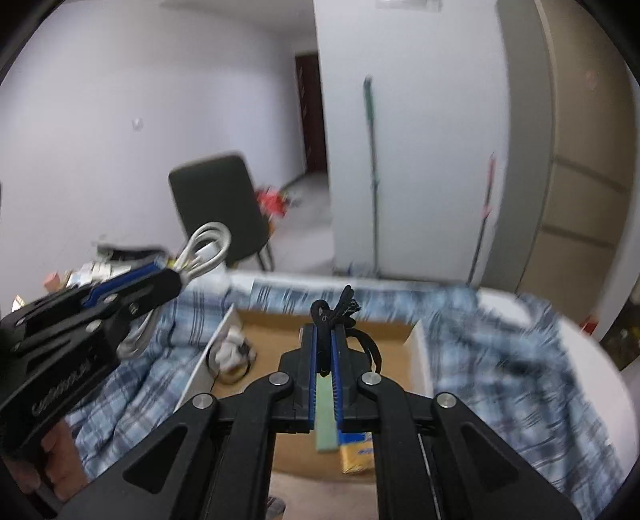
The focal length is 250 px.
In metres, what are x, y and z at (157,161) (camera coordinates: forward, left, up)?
(1.419, 1.207, 0.786)

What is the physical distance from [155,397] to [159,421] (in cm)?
4.1

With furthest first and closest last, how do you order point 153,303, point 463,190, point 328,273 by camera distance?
point 328,273, point 463,190, point 153,303

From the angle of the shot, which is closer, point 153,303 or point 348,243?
point 153,303

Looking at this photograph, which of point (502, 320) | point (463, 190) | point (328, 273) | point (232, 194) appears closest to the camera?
point (502, 320)

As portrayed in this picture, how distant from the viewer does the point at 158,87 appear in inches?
46.14

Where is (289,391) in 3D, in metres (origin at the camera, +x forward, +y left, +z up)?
(0.075, 0.010, -0.042)

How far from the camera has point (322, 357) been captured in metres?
0.116

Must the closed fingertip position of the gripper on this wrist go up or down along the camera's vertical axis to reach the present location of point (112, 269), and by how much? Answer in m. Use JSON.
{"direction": "up", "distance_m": 0.031}

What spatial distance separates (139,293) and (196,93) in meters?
2.328

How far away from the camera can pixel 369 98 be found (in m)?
0.959

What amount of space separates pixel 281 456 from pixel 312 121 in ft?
13.560

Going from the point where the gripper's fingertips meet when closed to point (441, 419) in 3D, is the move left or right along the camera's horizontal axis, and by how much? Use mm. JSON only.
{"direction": "right", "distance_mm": 35}

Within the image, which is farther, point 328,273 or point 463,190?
point 328,273

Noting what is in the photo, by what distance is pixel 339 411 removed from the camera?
0.228ft

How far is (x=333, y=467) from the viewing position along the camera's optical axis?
0.577 ft

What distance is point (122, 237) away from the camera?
126.3 centimetres

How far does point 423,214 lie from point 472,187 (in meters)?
0.314

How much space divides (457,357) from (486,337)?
0.046 m

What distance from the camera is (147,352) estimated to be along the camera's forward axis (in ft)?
0.900

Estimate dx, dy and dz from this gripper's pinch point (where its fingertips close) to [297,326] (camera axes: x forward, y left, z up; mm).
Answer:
(183, 29, -41)

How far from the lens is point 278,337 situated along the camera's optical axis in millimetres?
316

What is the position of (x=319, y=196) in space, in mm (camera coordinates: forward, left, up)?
(3081, -12, 914)

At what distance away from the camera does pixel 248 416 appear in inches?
2.34

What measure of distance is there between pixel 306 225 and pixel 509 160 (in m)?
1.886

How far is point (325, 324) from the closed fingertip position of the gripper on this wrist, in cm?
1.2

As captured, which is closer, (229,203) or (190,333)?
(190,333)
